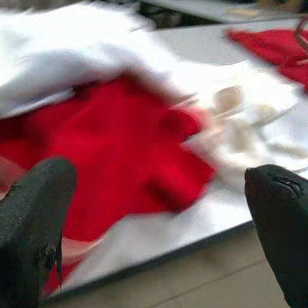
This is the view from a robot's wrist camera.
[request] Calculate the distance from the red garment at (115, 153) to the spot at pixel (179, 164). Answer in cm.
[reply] approximately 7.4cm
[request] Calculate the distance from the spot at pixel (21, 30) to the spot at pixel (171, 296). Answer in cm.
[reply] approximately 90.2cm
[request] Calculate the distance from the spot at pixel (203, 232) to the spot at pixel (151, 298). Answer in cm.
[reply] approximately 76.9cm
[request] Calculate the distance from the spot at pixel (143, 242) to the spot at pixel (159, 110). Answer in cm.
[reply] approximately 13.0cm
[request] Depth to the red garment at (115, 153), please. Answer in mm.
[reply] approximately 205mm
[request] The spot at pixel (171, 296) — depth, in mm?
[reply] approximately 893mm
